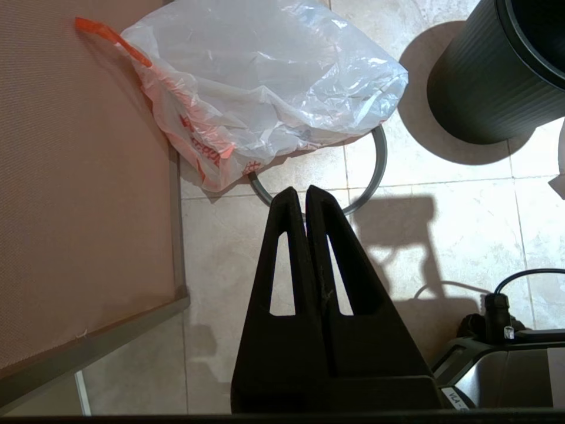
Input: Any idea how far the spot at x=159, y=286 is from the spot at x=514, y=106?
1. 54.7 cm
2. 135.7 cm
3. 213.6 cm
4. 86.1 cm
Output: 1. 54.7 cm
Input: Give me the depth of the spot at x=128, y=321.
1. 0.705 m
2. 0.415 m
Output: 2. 0.415 m
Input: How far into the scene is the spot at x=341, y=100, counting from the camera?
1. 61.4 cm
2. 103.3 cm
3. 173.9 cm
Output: 1. 61.4 cm
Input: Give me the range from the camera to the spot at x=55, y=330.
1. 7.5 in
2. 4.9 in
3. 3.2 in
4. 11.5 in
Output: 4. 11.5 in
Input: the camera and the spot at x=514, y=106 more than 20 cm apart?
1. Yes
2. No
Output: 1. Yes
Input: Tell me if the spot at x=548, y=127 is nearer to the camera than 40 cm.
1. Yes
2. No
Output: 2. No
